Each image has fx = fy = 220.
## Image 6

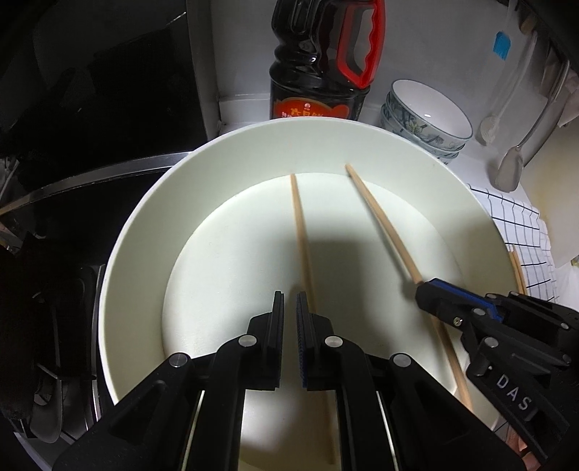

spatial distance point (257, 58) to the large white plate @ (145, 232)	24.1 centimeters.
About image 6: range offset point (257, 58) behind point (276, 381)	13.5 centimeters.
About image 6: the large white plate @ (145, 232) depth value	11.8 centimeters.
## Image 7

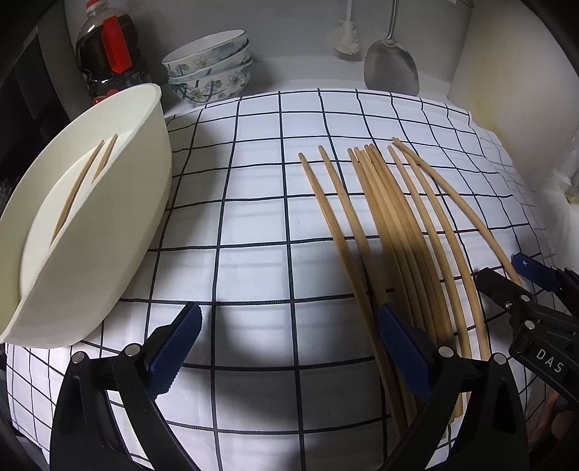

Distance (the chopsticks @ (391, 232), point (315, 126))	13.9 centimeters.
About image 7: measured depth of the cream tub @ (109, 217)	8.5 centimeters.
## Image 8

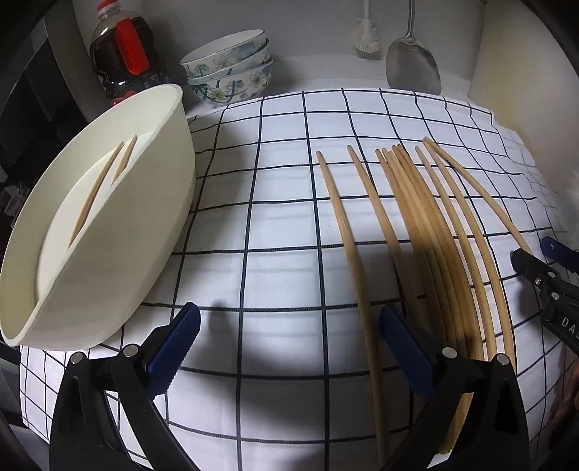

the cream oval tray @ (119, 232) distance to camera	8.2 centimeters.
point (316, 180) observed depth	16.9 centimeters.
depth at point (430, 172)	16.1 centimeters.
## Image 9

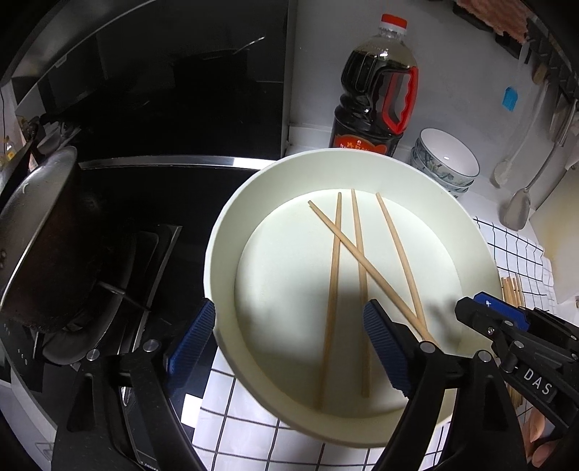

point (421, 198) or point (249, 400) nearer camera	Point (249, 400).
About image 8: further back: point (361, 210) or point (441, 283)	Point (361, 210).
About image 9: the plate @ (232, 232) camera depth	19.2 centimeters.
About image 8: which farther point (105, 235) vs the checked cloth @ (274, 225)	The checked cloth @ (274, 225).
